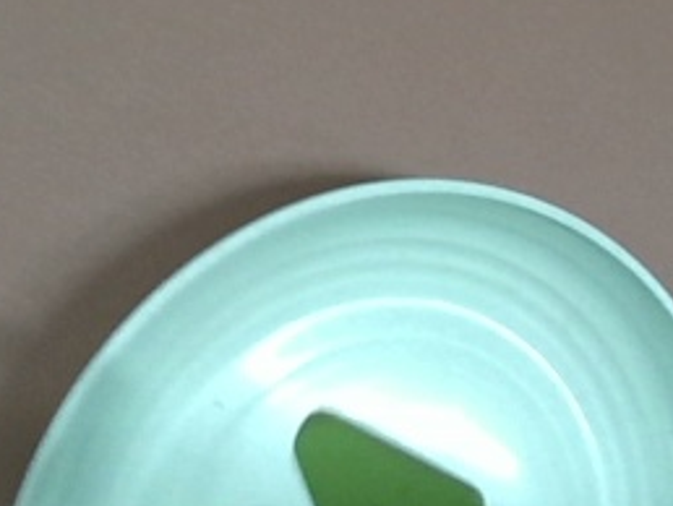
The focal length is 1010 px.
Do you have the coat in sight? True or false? False.
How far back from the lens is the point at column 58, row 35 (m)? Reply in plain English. The point at column 58, row 35 sits about 0.234 m away.
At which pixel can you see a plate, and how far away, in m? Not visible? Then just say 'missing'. column 588, row 371, 0.276 m
